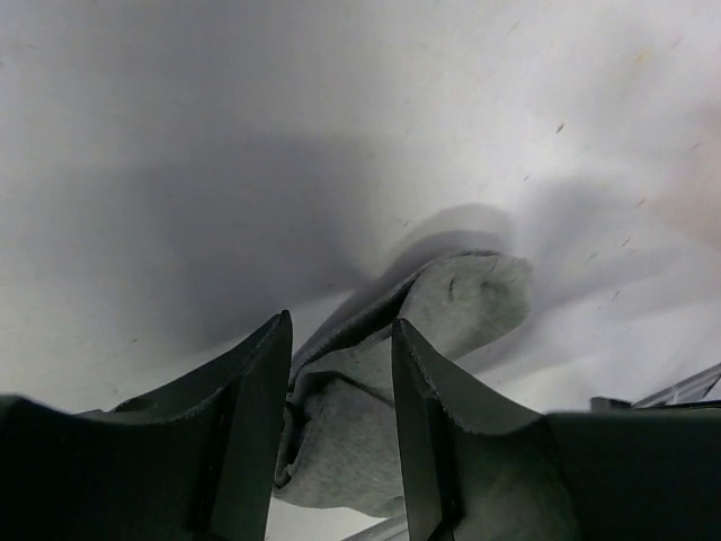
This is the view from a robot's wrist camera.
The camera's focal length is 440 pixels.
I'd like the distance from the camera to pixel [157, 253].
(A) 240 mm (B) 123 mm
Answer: B
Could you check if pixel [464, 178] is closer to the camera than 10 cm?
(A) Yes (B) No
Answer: B
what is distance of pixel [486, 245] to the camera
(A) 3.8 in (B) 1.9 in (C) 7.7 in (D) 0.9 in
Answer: C
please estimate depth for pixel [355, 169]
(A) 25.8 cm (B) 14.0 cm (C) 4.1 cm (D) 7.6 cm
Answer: B
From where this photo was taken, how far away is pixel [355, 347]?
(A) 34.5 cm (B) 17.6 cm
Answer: B
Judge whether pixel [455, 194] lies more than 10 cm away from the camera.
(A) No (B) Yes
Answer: B
